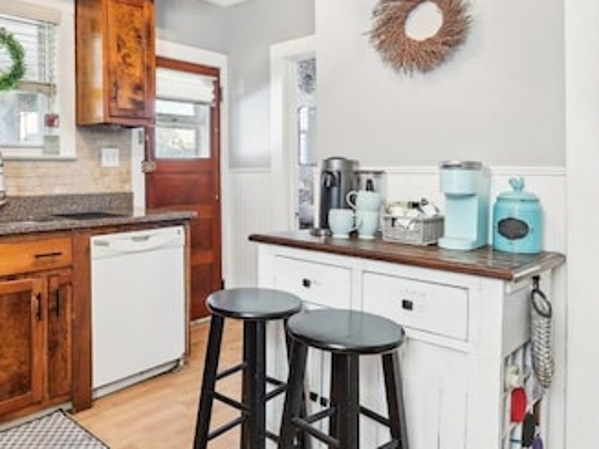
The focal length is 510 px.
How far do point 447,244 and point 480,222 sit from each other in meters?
0.23

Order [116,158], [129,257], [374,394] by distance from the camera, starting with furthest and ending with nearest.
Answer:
1. [116,158]
2. [129,257]
3. [374,394]

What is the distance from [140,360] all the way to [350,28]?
205 centimetres

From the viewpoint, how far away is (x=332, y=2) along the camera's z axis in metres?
2.46

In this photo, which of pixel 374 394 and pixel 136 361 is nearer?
pixel 374 394

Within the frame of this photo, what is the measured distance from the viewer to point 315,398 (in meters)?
1.97

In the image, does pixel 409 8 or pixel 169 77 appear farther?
pixel 169 77

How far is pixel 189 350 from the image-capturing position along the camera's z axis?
10.4 feet

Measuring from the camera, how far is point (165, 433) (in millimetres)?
2370

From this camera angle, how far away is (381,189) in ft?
7.76

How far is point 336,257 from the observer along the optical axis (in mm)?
1862

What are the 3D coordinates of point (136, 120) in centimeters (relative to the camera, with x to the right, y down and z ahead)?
(-101, -65, 299)

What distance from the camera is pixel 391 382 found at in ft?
5.29

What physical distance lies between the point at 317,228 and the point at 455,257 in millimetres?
688

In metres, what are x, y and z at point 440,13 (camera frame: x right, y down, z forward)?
(0.57, -0.88, 2.17)

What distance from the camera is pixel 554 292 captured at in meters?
2.00

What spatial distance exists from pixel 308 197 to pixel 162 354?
239 centimetres

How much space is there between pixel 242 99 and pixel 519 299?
2861 mm

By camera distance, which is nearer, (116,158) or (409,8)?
(409,8)

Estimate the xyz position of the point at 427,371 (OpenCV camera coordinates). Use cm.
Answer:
(37, 44, 168)

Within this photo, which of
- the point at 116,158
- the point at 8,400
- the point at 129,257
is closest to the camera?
the point at 8,400

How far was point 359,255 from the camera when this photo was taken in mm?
1768

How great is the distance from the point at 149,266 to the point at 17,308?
2.43 ft
